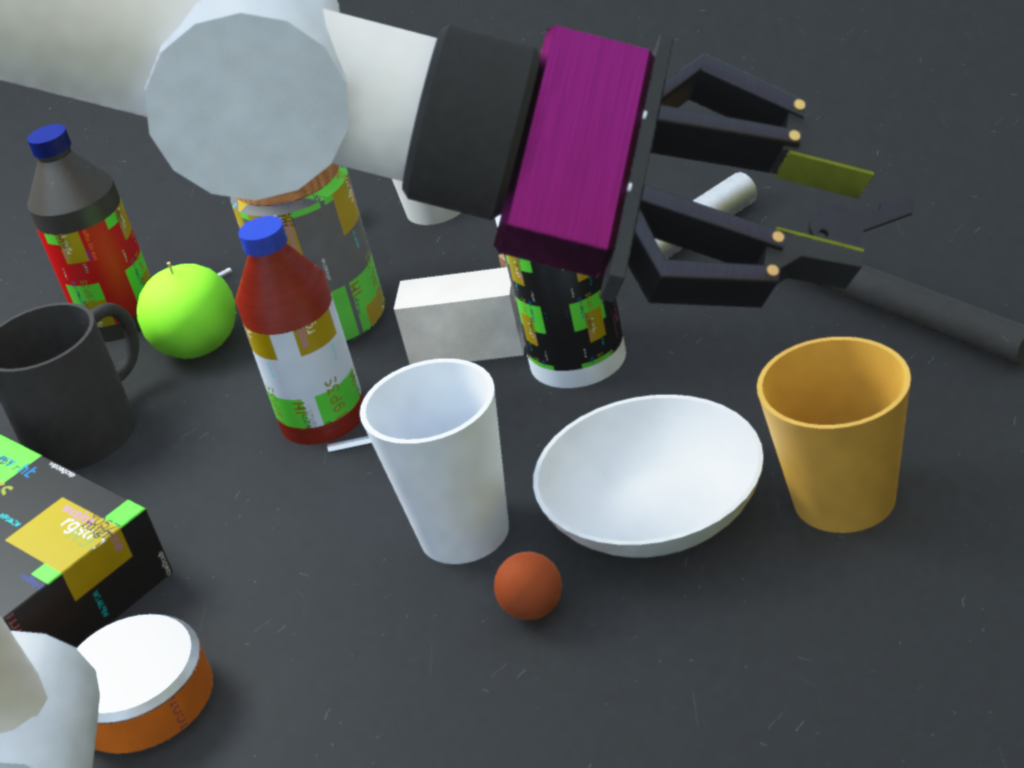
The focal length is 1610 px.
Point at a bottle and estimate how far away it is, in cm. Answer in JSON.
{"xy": [296, 337], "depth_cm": 108.4}
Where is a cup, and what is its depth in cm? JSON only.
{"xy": [839, 457], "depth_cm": 91.4}
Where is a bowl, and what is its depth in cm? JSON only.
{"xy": [649, 474], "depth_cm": 103.2}
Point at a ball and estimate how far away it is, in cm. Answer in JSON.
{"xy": [527, 585], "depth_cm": 92.8}
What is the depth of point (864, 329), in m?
1.119
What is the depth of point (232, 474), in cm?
112.7
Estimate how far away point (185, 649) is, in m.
0.939
